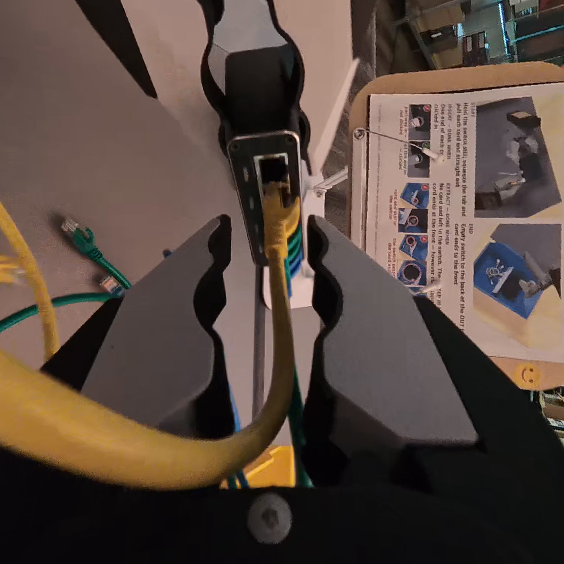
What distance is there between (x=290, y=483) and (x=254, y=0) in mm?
460

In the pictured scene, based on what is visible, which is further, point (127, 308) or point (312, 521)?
point (127, 308)

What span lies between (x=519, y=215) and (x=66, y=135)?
431mm

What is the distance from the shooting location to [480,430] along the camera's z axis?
0.07 meters

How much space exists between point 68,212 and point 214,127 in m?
0.20

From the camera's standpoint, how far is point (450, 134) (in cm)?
40.9

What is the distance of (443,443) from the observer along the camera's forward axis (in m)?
0.07

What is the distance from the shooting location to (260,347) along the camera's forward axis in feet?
1.68

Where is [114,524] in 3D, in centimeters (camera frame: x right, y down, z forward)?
(-2.2, 3.1, 5.2)

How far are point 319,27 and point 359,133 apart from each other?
0.31 meters

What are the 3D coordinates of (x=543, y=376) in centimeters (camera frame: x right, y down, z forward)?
(26.4, 9.2, 40.0)

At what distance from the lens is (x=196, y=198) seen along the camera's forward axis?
0.41 metres

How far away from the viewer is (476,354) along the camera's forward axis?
0.08m

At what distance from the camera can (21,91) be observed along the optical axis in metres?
0.26

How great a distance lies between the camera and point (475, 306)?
408 mm

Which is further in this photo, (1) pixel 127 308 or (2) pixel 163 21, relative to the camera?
(2) pixel 163 21
